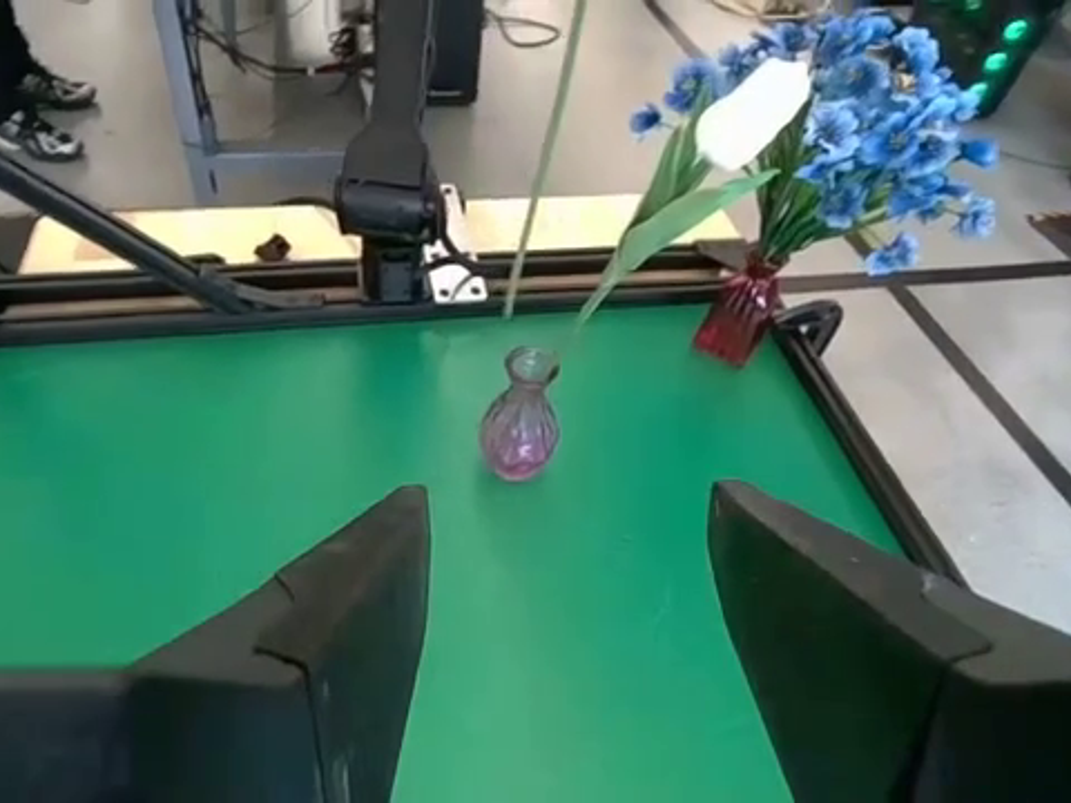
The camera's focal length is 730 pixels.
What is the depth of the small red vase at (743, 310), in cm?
68.3
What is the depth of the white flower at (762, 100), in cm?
37.6
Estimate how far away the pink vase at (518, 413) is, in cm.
54.0
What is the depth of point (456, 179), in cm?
229.2
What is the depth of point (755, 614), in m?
0.09
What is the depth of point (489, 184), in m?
2.30
